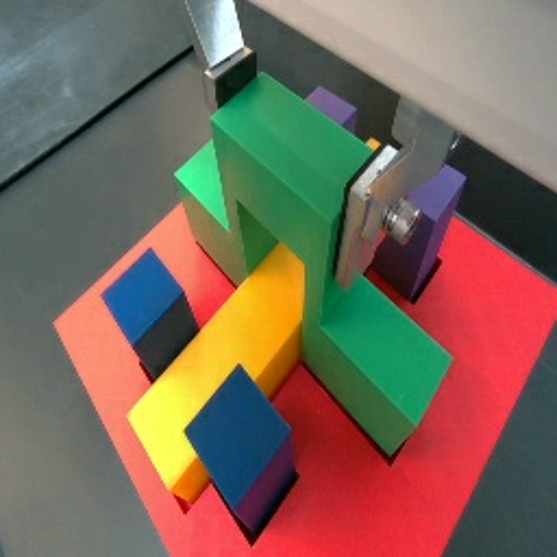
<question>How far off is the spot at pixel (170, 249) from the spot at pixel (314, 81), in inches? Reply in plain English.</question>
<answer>As the crow flies, the spot at pixel (314, 81) to the spot at pixel (170, 249) is 8.9 inches.</answer>
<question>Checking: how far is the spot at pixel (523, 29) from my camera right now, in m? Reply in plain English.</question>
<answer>The estimated depth of the spot at pixel (523, 29) from the camera is 0.054 metres.</answer>
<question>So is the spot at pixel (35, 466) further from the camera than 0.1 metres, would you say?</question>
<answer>Yes.</answer>
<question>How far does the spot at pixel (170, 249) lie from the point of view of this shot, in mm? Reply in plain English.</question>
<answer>Looking through the camera, the spot at pixel (170, 249) is about 243 millimetres away.</answer>
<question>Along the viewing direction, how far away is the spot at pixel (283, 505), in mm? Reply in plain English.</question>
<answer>The range from the camera to the spot at pixel (283, 505) is 166 millimetres.</answer>
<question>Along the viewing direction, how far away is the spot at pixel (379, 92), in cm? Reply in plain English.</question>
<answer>The estimated depth of the spot at pixel (379, 92) from the camera is 31.4 centimetres.</answer>
